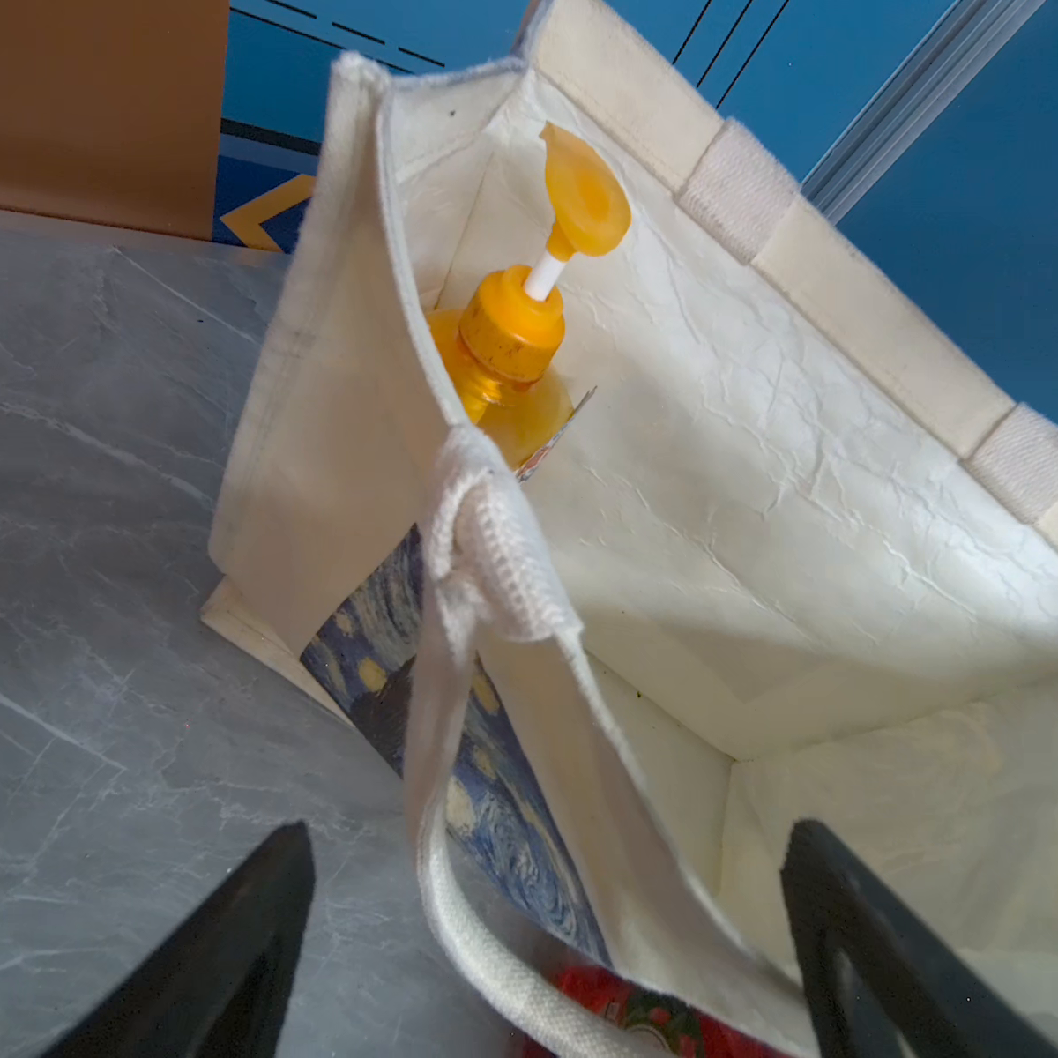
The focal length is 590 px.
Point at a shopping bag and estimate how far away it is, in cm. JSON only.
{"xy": [815, 592], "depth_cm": 31.3}
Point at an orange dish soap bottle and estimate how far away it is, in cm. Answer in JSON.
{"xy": [498, 343], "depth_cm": 21.6}
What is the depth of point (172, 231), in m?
0.44
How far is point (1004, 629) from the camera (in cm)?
27.3
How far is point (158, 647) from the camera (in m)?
0.30
